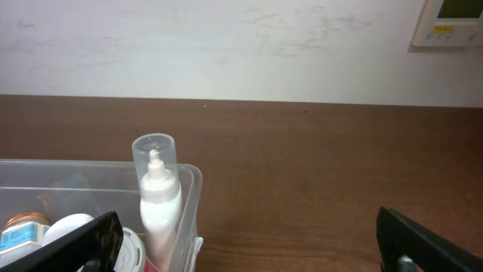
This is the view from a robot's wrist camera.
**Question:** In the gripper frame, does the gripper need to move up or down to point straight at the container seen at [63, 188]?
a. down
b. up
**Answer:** a

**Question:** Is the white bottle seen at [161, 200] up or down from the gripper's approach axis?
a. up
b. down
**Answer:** b

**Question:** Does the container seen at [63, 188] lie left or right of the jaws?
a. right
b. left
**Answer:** b

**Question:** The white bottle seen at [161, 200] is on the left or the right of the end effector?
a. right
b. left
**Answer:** b

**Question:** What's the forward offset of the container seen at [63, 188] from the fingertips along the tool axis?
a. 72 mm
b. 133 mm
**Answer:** b

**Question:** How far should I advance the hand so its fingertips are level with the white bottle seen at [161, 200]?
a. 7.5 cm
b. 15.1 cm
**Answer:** a

